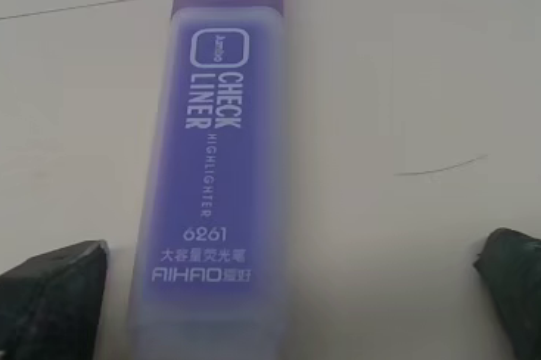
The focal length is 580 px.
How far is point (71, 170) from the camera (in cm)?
11.9
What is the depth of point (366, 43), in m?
0.14
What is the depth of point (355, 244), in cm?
10.6
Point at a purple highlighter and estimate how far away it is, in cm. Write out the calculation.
Pixel: (213, 140)
Opposite edges: (154, 147), (286, 147)
Size in the image = 286 - 154 = 132 px
Physical size: about 2.3 cm
Distance from the camera = focal length * physical size / size in the image = 580 * 2.3 / 132 = 10.1 cm
